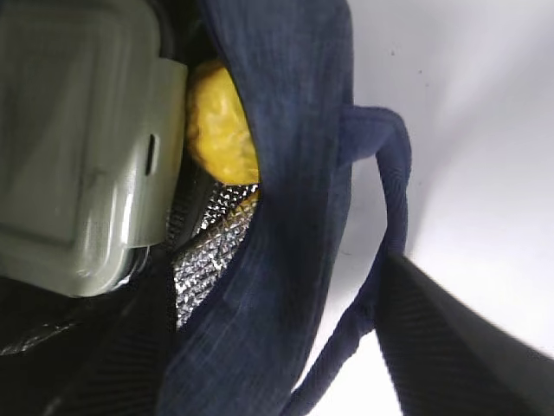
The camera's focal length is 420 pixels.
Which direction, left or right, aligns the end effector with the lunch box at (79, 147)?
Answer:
Left
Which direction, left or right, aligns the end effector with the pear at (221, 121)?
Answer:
Left
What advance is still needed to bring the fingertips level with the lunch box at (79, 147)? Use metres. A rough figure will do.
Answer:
0.08 metres
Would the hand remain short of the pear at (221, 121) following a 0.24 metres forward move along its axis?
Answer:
No
